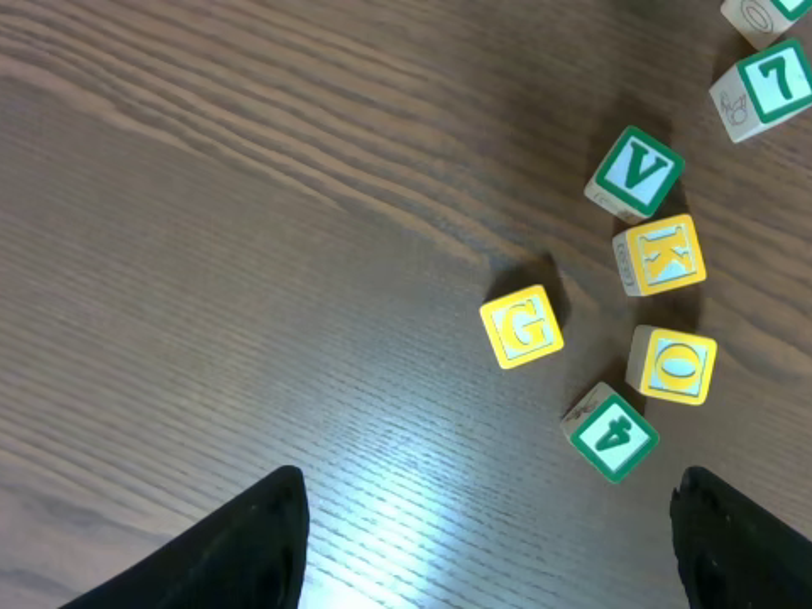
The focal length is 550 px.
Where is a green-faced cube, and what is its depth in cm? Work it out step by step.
Position in the image: (611, 433)
Edge pixels: (584, 456), (631, 409)
Size in the image = √((631 − 584)² + (456 − 409)²) = 66 px
True size ≈ 2.9 cm
Depth = focal length × true size / size in the image = 550 × 2.9 / 66 = 24.2 cm
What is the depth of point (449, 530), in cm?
27.4
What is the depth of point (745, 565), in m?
0.070
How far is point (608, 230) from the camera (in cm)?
26.9
